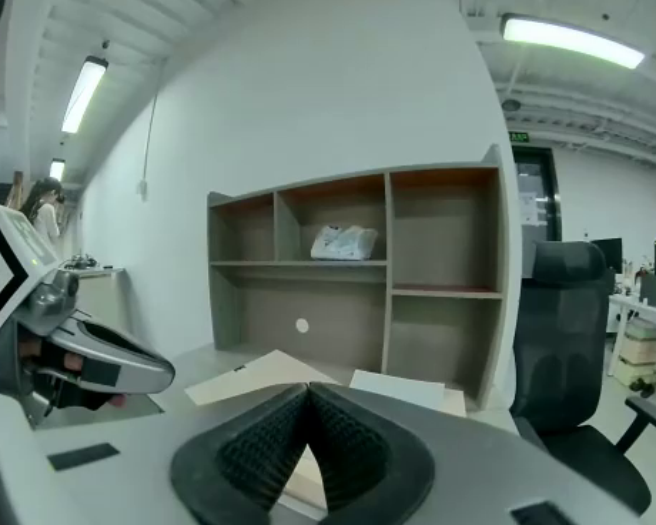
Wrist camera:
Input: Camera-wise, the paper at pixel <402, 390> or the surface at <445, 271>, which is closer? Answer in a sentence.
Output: Of the paper at pixel <402, 390> and the surface at <445, 271>, the camera is closer to the paper at pixel <402, 390>.
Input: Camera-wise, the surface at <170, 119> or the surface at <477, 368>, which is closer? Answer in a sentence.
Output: Of the surface at <170, 119> and the surface at <477, 368>, the camera is closer to the surface at <477, 368>.
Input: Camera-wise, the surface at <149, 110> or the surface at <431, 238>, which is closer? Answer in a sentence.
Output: Of the surface at <149, 110> and the surface at <431, 238>, the camera is closer to the surface at <431, 238>.
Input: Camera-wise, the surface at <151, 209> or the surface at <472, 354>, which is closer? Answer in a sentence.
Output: Of the surface at <151, 209> and the surface at <472, 354>, the camera is closer to the surface at <472, 354>.
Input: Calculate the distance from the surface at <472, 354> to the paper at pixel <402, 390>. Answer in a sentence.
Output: A string stretched from the surface at <472, 354> to the paper at pixel <402, 390> would measure 26.6 centimetres.
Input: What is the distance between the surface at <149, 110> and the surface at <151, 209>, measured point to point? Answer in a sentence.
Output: Taking depth into account, the surface at <149, 110> and the surface at <151, 209> are 96.3 centimetres apart.
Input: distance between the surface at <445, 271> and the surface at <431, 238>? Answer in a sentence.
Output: distance from the surface at <445, 271> to the surface at <431, 238> is roughly 9.7 centimetres
